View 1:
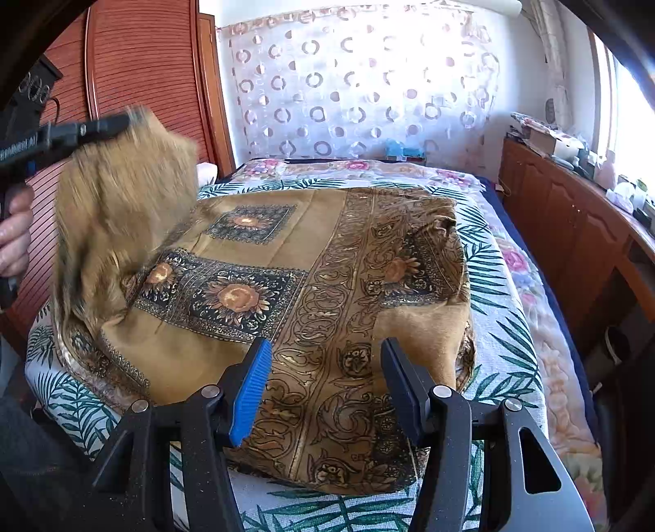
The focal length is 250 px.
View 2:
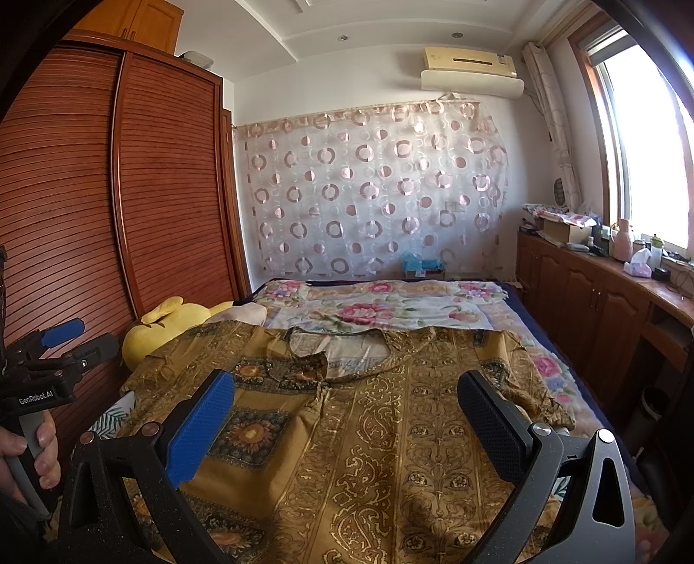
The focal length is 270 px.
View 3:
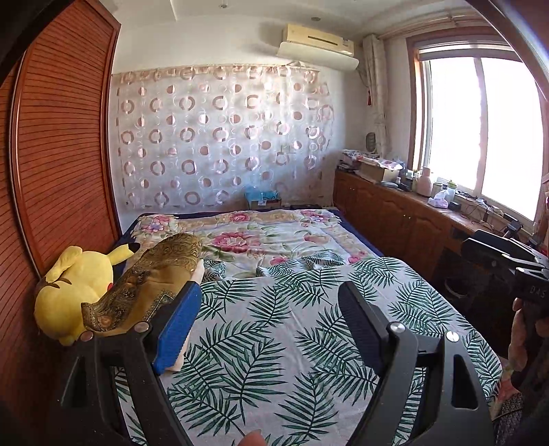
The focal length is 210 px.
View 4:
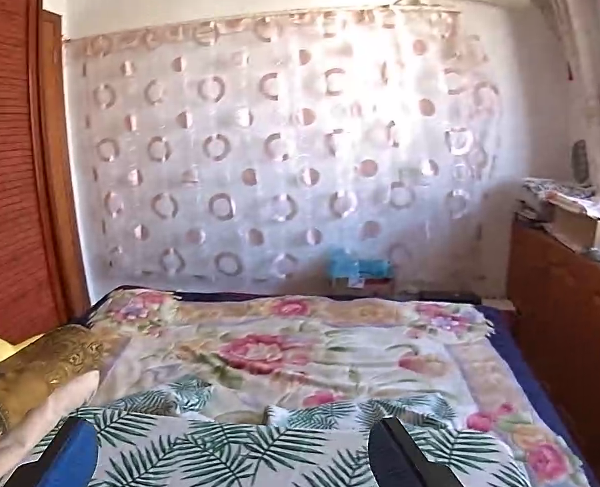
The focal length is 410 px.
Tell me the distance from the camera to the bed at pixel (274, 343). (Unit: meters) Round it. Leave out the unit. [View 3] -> 0.29
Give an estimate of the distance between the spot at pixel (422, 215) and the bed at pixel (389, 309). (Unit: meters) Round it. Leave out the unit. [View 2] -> 1.07
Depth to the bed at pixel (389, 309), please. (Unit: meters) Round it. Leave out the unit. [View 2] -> 1.26
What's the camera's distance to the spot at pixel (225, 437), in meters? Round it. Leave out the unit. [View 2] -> 0.27
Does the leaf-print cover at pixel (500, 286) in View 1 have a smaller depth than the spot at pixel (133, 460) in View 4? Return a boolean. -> True
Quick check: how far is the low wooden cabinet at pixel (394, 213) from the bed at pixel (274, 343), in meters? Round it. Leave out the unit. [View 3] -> 1.56
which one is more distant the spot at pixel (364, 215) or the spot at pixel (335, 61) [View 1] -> spot at pixel (335, 61)
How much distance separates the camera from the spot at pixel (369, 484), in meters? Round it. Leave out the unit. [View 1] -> 0.10
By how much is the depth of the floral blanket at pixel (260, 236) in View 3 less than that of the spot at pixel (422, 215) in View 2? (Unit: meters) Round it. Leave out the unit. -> 0.80
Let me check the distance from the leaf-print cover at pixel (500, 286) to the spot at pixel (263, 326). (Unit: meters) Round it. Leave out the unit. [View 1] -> 0.22
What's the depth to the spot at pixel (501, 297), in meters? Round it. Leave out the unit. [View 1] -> 0.20
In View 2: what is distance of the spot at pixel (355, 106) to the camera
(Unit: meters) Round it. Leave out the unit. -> 1.76
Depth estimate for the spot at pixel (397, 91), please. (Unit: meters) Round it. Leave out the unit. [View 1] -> 1.49
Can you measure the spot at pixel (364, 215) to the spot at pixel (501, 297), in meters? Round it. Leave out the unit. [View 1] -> 0.18
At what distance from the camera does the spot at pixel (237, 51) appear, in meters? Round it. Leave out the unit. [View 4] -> 1.91
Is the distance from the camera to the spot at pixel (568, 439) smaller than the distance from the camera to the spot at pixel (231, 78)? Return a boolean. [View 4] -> True
